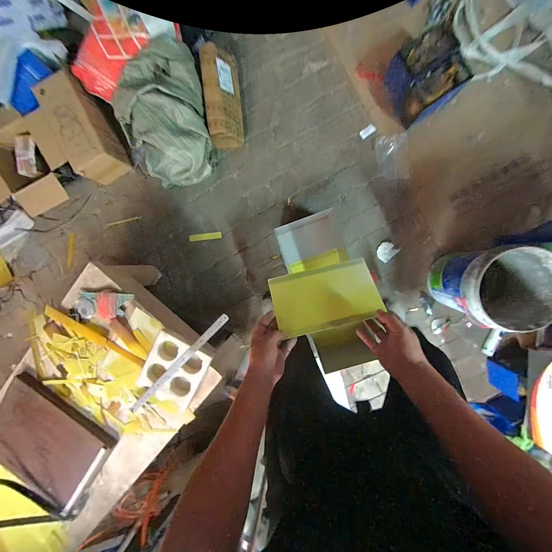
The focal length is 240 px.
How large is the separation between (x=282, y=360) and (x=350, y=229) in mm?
864

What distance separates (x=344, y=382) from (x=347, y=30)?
175.7 centimetres

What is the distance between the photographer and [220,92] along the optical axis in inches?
42.31

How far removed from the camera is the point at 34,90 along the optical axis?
42.12 inches

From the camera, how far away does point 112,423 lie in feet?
3.217

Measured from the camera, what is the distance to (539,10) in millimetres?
1047

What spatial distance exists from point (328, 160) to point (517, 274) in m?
0.939

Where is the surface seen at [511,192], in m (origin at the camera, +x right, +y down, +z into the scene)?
(1.078, -0.382, 1.082)

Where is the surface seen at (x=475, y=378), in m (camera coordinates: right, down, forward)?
(1.004, 0.519, 1.190)

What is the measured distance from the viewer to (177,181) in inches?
45.70

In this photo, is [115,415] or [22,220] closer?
[115,415]

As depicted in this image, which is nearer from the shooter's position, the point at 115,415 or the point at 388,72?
the point at 115,415

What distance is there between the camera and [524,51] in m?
1.061

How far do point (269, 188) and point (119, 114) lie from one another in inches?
29.33

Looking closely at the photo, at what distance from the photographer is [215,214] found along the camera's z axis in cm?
126.7

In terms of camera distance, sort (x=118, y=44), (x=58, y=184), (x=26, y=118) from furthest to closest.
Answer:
(x=58, y=184)
(x=26, y=118)
(x=118, y=44)

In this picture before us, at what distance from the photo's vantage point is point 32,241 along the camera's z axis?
1345 millimetres

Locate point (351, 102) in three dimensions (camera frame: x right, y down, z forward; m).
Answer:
(0.370, -0.850, 1.158)

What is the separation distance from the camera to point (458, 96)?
113.3 cm

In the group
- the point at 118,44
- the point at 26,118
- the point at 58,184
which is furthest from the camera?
the point at 58,184

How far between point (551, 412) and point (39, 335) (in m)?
2.041

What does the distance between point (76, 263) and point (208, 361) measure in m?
1.161
